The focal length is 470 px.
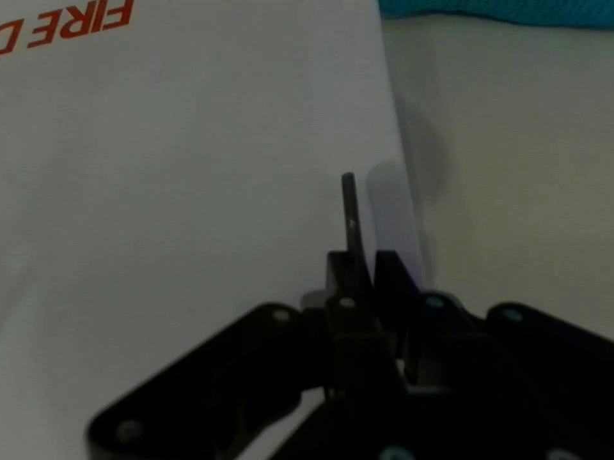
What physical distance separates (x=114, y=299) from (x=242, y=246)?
62mm

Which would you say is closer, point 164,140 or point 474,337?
point 474,337

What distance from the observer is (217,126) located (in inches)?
8.84

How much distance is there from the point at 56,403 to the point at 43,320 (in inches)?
1.49

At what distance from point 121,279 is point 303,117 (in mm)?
110

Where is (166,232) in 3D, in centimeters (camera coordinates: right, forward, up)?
(-6.4, 20.8, -0.1)

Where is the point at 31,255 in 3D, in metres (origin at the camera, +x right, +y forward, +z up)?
(-0.133, 0.219, -0.012)

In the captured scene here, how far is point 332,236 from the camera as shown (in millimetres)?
191

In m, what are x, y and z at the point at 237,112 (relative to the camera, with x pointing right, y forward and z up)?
(-0.034, 0.225, 0.057)

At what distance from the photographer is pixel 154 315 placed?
196 millimetres

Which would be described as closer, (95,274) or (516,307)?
(516,307)

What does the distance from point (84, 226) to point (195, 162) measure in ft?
0.202

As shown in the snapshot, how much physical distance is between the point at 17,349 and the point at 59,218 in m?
0.063

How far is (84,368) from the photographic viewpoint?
0.194 metres

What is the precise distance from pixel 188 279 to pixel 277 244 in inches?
1.62

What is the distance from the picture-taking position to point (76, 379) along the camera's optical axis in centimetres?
19.3

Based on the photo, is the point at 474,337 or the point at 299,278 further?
the point at 299,278

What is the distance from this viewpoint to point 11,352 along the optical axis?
203 mm

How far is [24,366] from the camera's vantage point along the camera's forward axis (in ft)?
0.655

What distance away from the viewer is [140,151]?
228mm

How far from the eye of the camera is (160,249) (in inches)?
8.12
